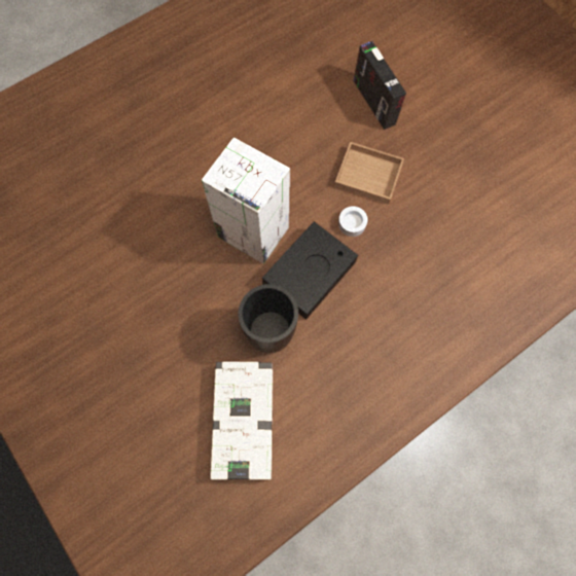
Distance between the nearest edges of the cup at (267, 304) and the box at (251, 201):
51 mm
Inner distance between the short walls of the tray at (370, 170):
65 mm
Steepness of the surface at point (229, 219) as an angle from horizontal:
90°
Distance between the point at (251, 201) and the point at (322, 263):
138 mm
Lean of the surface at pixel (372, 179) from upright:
90°
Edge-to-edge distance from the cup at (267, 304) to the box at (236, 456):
12 mm
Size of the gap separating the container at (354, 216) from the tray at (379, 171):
24 mm
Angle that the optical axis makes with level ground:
72°
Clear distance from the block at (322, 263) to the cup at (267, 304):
9 mm
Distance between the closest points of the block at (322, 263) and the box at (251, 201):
16 mm
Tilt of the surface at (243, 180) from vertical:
90°
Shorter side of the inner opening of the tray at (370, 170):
55 mm
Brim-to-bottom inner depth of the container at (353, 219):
11 mm
